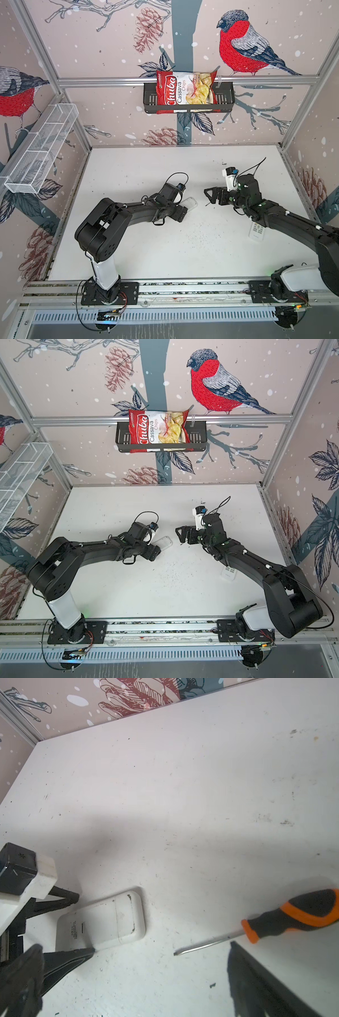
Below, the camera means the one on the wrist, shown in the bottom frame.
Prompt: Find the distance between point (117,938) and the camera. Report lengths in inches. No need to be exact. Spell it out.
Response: nine inches

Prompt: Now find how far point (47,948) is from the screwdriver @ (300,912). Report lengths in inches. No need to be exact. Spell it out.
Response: twelve inches

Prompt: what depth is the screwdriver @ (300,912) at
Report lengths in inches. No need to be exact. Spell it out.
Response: seven inches

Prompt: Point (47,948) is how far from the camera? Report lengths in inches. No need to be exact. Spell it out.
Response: ten inches

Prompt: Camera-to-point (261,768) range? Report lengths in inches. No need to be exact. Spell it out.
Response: ten inches

